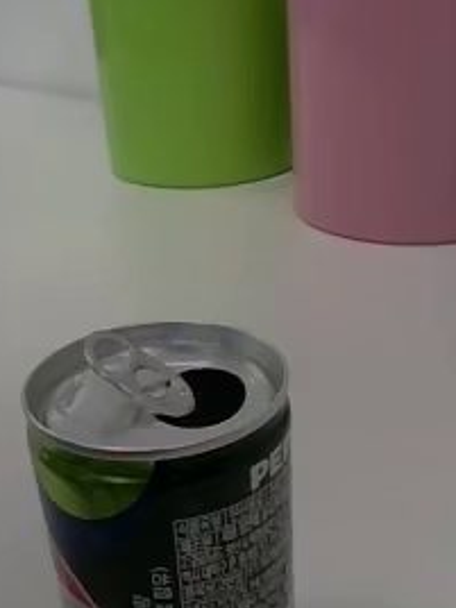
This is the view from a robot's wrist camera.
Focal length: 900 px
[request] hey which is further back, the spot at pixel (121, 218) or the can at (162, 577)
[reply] The spot at pixel (121, 218).
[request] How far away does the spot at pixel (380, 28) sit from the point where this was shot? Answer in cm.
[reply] 48.8 cm.
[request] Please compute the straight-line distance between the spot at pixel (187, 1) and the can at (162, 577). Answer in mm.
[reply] 500 mm.
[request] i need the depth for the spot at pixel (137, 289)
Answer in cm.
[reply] 48.9 cm.
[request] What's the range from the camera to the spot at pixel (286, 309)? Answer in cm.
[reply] 45.4 cm.
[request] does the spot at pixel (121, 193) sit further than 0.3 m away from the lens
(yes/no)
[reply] Yes.
